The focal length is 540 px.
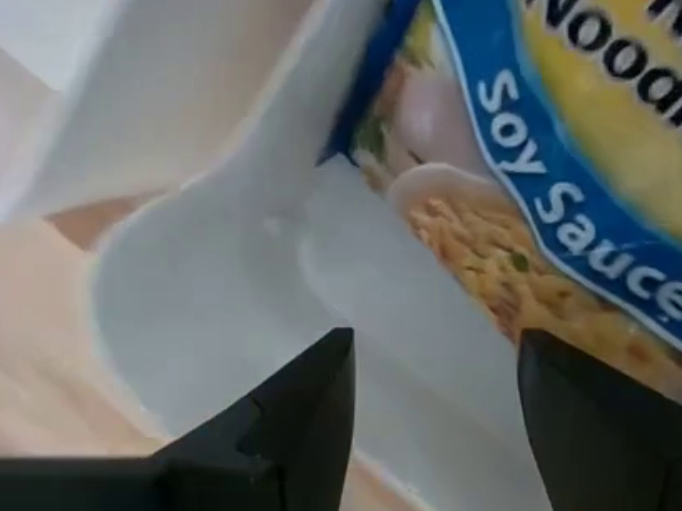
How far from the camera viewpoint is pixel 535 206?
0.098m

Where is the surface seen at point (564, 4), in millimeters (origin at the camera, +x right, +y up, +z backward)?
(35, 40, -82)

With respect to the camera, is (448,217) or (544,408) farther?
(448,217)

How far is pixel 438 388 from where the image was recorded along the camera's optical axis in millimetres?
169

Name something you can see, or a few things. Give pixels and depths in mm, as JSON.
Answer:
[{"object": "blue soy sauce packet", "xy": [649, 174], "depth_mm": 83}]

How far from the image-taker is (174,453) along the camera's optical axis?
62mm

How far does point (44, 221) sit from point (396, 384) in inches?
5.85

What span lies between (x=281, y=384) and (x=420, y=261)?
0.302ft

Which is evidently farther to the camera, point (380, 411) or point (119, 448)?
point (119, 448)

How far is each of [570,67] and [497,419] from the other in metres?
0.114

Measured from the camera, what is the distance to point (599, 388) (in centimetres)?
7.4

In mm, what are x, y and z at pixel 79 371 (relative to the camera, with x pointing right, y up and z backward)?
(-102, -46, -219)

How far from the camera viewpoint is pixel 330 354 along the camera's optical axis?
0.298 feet

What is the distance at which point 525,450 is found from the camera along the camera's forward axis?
0.162 meters

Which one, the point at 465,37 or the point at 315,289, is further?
the point at 315,289

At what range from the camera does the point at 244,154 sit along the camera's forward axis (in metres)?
0.127

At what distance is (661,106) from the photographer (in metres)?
0.079

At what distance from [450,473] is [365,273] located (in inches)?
2.80
